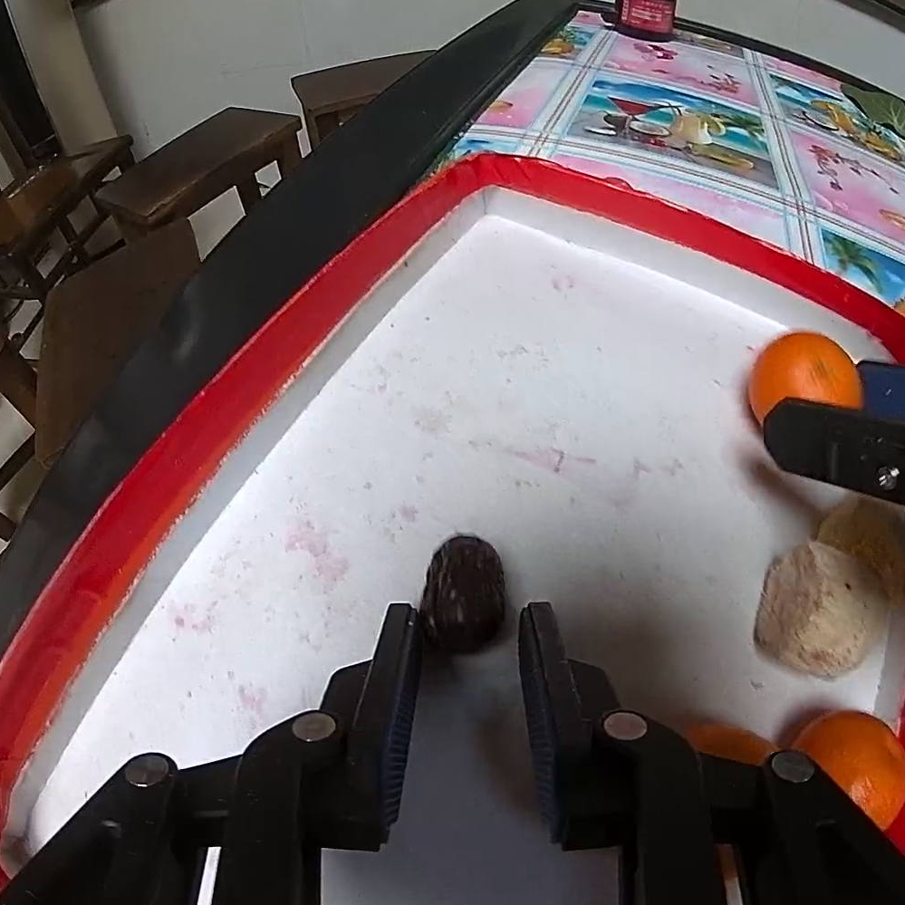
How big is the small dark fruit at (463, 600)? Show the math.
True span ≈ 2.7 cm
Edges: (463, 534), (463, 655)
Span in the image = 655 − 534 = 121 px
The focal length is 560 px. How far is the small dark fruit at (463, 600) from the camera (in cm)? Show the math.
Depth = focal length × true span / span in the image = 560 × 2.7 / 121 = 12.5 cm
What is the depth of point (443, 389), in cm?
16.9
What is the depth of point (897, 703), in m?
0.110
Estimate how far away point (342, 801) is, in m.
0.066
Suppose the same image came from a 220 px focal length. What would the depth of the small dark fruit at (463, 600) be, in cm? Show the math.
Depth = focal length × true span / span in the image = 220 × 2.7 / 121 = 4.9 cm
